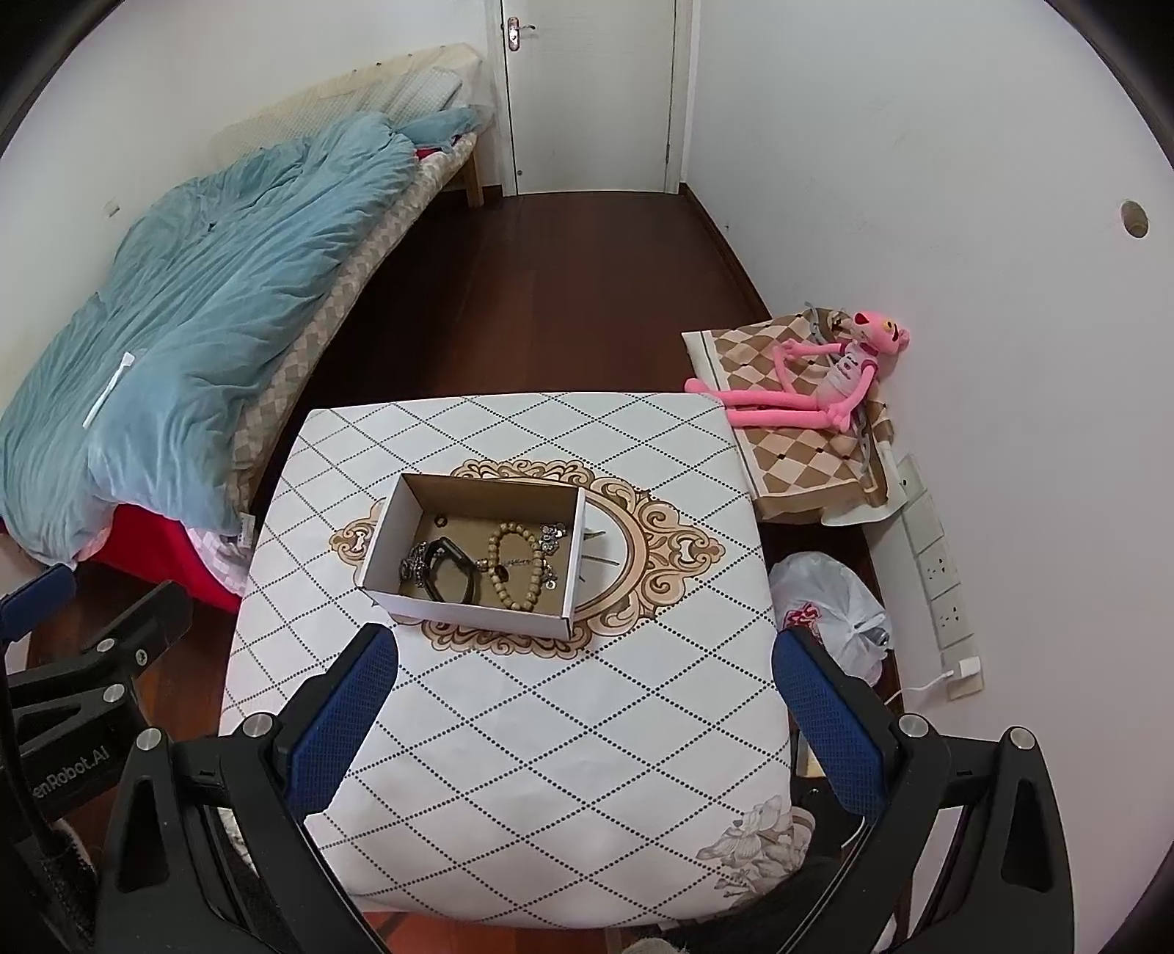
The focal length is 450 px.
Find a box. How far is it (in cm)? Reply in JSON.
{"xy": [475, 508], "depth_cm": 43.9}
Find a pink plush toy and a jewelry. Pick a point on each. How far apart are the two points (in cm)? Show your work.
Pink plush toy: pixel (874, 336), depth ≈ 65.0 cm
Jewelry: pixel (507, 528), depth ≈ 44.2 cm
Difference in the image plane ≈ 67.4 cm
Depth difference = 65.0 - 44.2 = 20.8 cm
Straight-line distance = sqrt(difference in the image plane^2 + depth difference^2) = sqrt(67.4^2 + 20.8^2) = 70.5 cm
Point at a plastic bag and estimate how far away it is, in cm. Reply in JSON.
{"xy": [817, 594], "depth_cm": 71.3}
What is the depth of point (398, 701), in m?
0.355
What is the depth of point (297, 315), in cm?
62.4
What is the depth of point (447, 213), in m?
1.913
